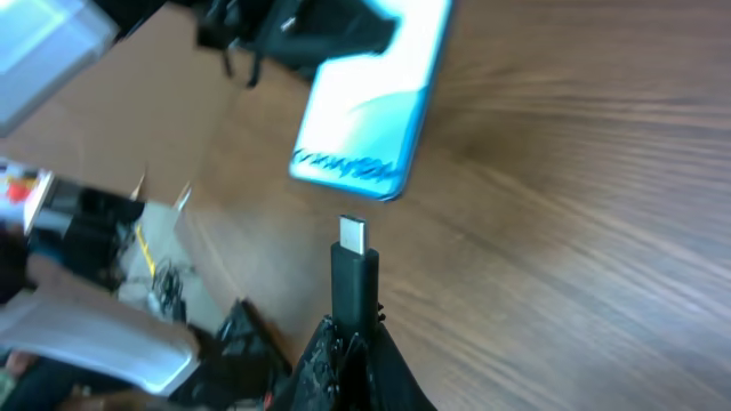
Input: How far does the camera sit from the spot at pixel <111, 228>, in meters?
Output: 3.386 meters
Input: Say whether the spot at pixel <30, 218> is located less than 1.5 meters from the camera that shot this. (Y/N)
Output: N
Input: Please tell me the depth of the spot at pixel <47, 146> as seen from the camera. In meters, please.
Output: 0.737 meters
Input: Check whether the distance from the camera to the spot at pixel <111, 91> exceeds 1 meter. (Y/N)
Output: N
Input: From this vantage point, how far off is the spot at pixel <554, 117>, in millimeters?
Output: 392 millimeters
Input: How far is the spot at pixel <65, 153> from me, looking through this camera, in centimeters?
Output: 75.8 centimeters
